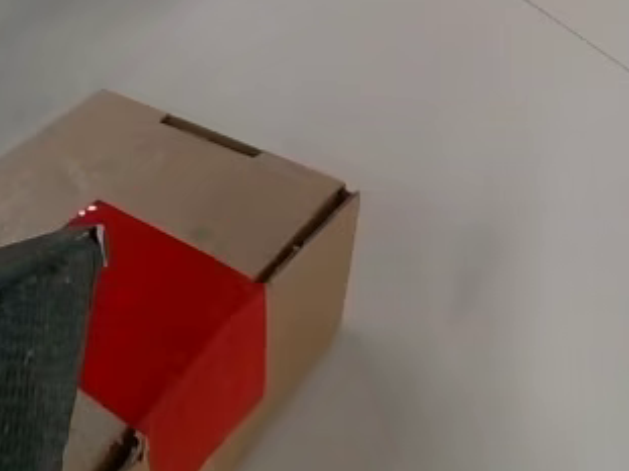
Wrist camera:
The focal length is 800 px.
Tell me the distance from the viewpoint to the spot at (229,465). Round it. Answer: 22 cm
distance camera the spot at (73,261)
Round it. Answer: 10 cm
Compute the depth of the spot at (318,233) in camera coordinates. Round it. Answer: 20 cm
